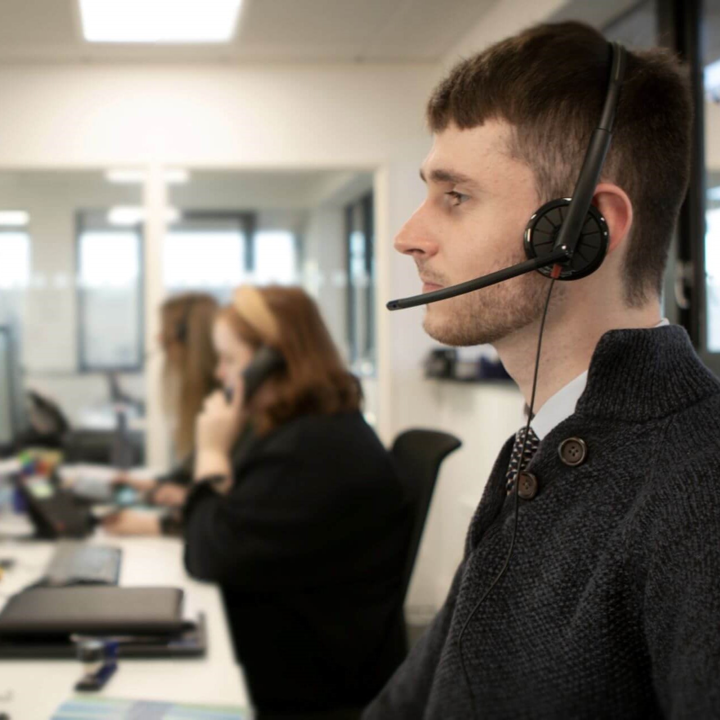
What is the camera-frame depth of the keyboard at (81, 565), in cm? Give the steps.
Edge pixels: (47, 565), (121, 564)
True size across the line of sight ≈ 11.1 cm
Apparent size = √((121 − 47)² + (565 − 564)²) = 74 px
Focal length ≈ 820 px
Depth = focal length × true size ÷ apparent size = 820 × 11.1 ÷ 74 = 123.0 cm
